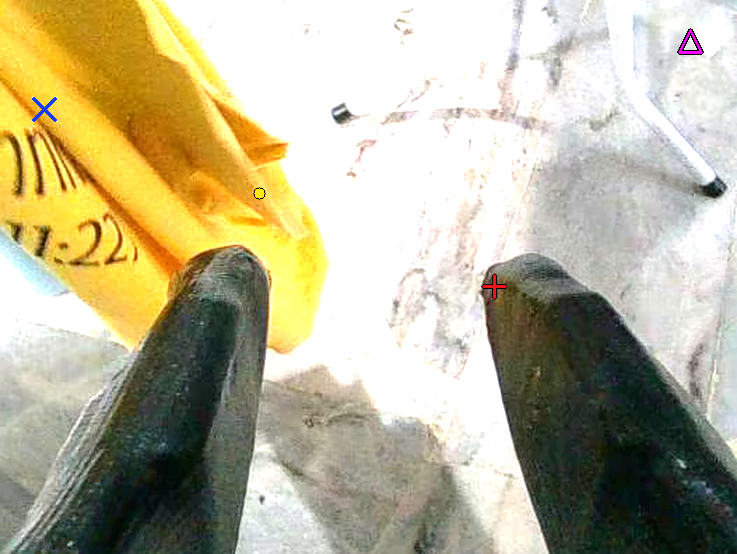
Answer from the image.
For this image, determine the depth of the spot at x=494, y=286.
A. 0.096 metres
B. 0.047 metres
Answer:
A
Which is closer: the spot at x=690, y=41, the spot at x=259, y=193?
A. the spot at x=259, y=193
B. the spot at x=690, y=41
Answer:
A
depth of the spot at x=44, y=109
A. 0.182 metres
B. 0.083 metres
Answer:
A
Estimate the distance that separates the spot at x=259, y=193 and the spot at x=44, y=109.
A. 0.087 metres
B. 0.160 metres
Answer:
A
